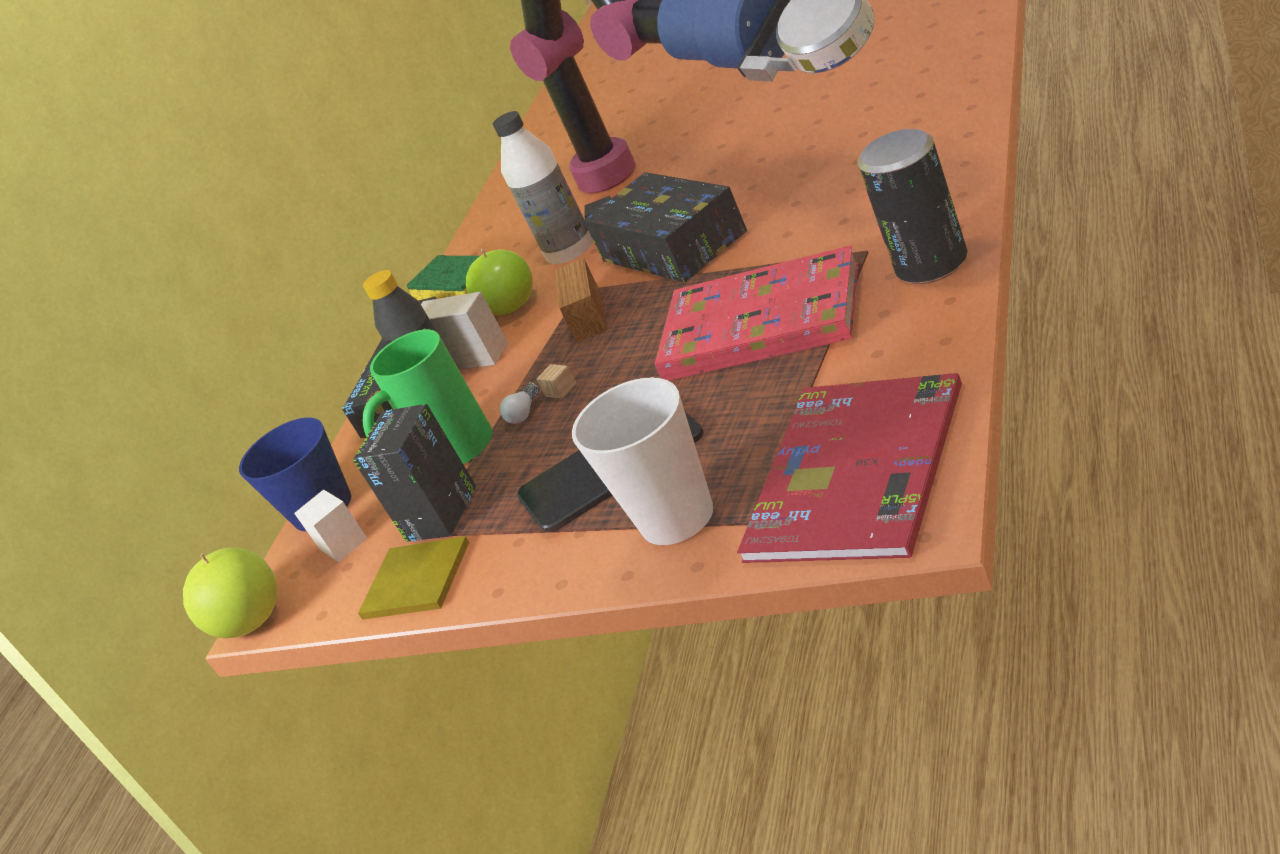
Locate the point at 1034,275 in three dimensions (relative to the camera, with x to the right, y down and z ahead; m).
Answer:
(0.794, -0.305, 2.893)

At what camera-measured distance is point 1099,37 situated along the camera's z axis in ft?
11.748

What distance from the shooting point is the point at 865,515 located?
3.406 ft

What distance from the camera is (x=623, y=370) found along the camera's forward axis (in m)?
1.342

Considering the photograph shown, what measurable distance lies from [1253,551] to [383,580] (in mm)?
1448

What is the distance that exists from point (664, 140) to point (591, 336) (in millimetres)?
406

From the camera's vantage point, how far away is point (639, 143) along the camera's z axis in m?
1.745

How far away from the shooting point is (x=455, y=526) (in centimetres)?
124.6

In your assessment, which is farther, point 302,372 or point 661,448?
point 302,372

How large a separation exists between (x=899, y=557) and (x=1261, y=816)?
1.065 meters

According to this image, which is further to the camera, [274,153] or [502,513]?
[274,153]

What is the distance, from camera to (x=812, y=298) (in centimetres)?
127.3

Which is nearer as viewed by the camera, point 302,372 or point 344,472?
point 344,472

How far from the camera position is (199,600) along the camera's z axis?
3.956 feet

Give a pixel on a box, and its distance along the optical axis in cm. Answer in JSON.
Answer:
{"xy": [415, 473], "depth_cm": 120.3}

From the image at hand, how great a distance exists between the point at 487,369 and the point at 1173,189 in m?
1.986

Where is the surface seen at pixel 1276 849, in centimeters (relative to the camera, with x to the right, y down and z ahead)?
(77.6, 51.5, 175.5)

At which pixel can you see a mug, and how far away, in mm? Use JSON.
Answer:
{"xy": [429, 389], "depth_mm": 1278}

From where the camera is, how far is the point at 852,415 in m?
1.137
